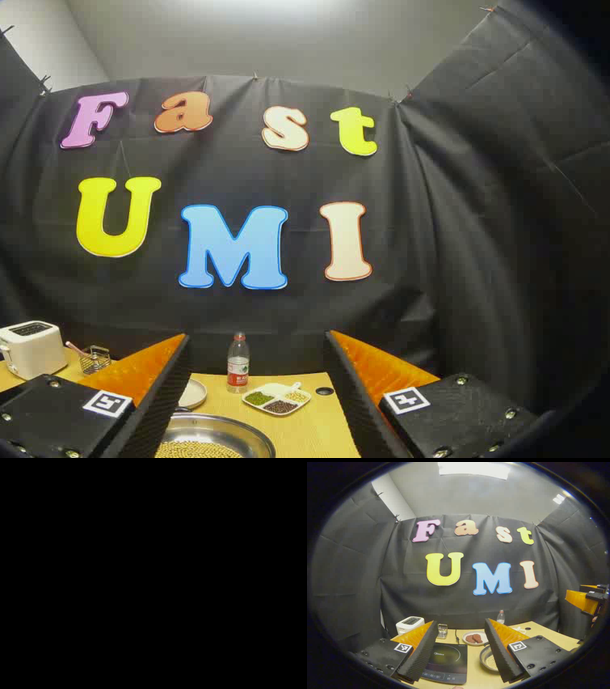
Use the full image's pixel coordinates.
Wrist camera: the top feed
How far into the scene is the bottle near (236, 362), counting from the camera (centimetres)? 60.6cm
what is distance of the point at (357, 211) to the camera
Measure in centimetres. 92.2cm
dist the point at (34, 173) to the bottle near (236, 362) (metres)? 1.084m
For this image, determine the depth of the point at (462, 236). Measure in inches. 29.8in
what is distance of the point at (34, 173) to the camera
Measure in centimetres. 55.5cm
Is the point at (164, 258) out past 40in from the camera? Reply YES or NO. NO
